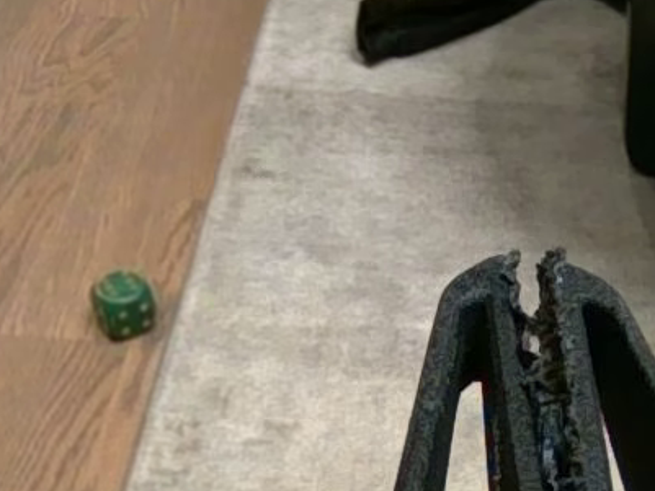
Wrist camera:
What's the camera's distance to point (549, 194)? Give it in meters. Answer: That's 1.210 m.
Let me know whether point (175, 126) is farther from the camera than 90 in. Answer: Nope
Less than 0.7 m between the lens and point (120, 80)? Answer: Nope
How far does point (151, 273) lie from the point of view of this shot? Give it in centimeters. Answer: Approximately 110.2 cm.
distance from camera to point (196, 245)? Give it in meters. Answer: Approximately 1.139 m.
